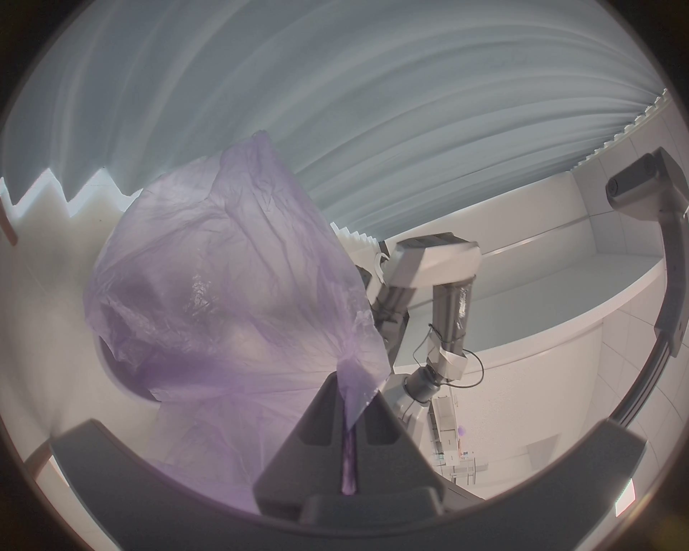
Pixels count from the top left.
Need depth of the spot at (x=455, y=400) from the camera. (in cm) -> 171 cm
Need depth of the spot at (x=479, y=298) from the camera. (in cm) -> 183 cm
Need depth of the spot at (x=444, y=430) from the camera. (in cm) -> 171 cm
Need depth of the spot at (x=344, y=222) from the camera. (in cm) -> 122 cm
Need depth of the spot at (x=389, y=146) from the camera. (in cm) -> 54 cm
Need depth of the spot at (x=434, y=222) from the camera. (in cm) -> 187 cm
What's the 3D distance the spot at (x=434, y=222) to the spot at (x=389, y=146), in cm? -> 156 cm
